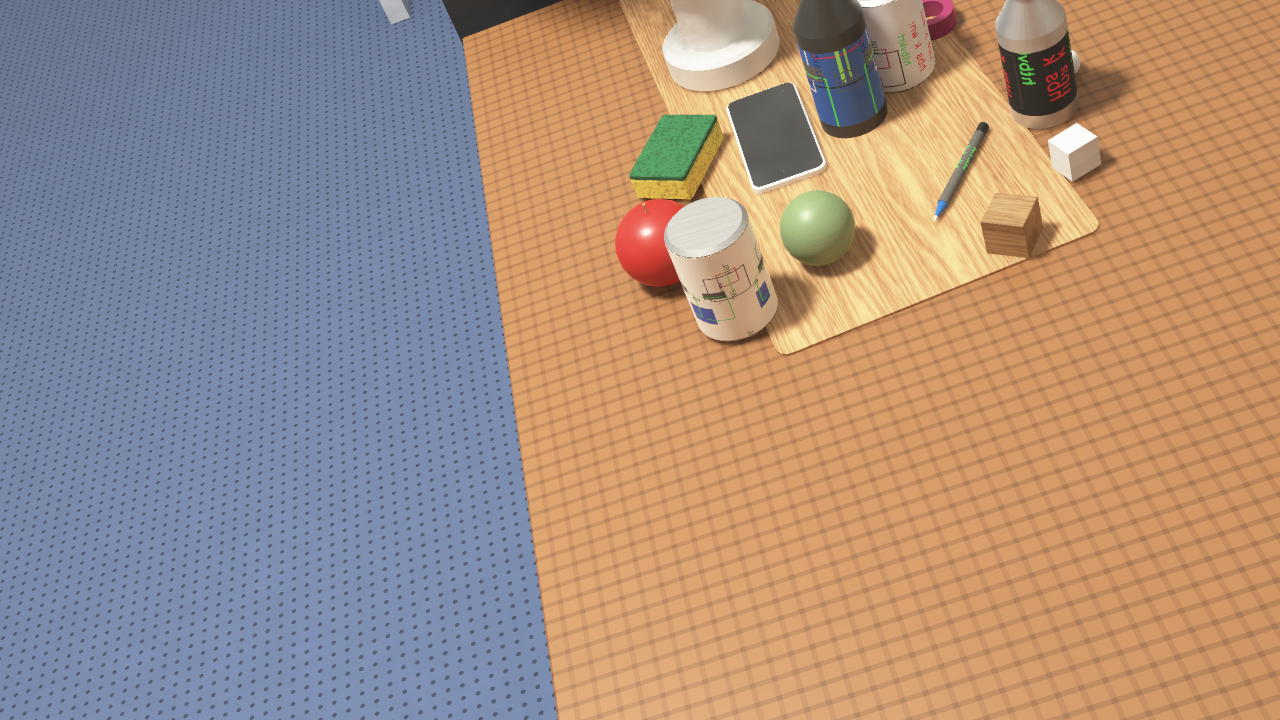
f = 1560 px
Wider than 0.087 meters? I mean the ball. nope
